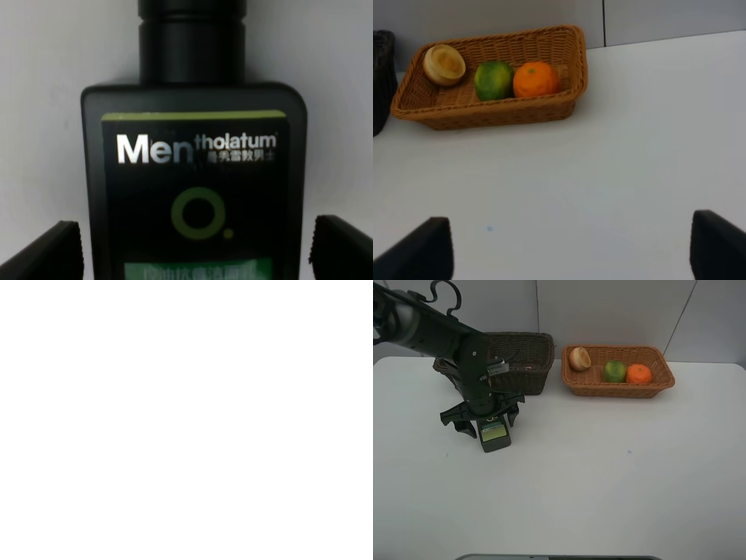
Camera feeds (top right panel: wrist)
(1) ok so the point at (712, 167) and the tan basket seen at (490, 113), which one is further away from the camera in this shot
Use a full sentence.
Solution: Of the pair the point at (712, 167) and the tan basket seen at (490, 113), the one farther out is the tan basket seen at (490, 113).
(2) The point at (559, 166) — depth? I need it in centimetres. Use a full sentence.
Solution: From the lens, the point at (559, 166) is about 49.3 centimetres away.
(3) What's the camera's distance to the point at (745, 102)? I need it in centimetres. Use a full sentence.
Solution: The point at (745, 102) lies at roughly 52.6 centimetres from the camera.
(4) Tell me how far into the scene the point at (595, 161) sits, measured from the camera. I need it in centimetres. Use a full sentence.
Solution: The point at (595, 161) appears at a camera distance of 49.0 centimetres.
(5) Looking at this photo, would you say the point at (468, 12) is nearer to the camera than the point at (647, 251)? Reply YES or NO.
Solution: NO
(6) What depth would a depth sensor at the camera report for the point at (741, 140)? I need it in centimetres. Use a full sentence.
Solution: Seen from the camera, the point at (741, 140) lies at a depth of 48.0 centimetres.
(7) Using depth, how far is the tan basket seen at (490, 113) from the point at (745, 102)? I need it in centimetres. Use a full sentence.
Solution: From the tan basket seen at (490, 113) to the point at (745, 102) it is 38.0 centimetres.
